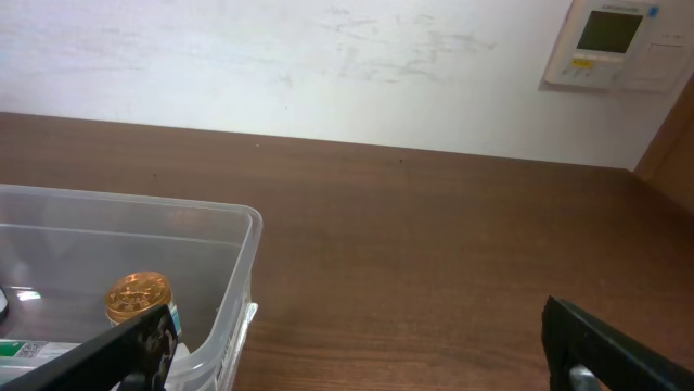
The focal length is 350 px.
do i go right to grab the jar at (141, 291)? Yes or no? No
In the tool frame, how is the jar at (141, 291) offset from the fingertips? Left 13.8 cm, down 8.8 cm and forward 11.6 cm
